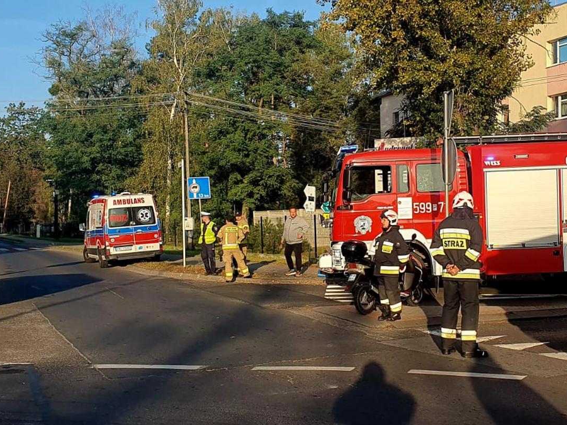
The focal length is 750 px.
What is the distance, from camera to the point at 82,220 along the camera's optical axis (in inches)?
2426

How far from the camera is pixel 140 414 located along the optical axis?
243 inches

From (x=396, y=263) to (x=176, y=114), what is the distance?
28.7m

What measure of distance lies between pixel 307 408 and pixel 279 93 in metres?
41.4

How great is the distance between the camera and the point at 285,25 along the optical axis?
169 feet

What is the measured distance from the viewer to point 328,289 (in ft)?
51.6

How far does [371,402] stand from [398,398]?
264 millimetres

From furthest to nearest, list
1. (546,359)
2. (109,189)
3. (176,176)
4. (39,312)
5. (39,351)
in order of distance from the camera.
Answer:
(109,189)
(176,176)
(39,312)
(39,351)
(546,359)

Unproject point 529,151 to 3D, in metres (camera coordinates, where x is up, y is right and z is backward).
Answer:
(1.11, 4.45, -13.17)

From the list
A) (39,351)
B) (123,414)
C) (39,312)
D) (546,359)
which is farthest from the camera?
(39,312)

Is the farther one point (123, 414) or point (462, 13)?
point (462, 13)

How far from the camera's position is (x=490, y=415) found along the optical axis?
5.71 metres

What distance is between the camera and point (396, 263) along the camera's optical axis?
1067 cm

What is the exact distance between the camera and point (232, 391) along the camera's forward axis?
689cm

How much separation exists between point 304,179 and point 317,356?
38.6 meters

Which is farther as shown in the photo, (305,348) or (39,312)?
(39,312)

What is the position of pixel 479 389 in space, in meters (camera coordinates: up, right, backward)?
(-1.59, 1.76, -6.59)

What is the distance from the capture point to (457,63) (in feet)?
69.0

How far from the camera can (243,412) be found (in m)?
6.12

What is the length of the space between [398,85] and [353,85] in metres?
3.74

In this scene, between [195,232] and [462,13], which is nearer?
[462,13]

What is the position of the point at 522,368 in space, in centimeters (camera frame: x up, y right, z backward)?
(-160, 245, -749)

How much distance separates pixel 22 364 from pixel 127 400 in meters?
2.55
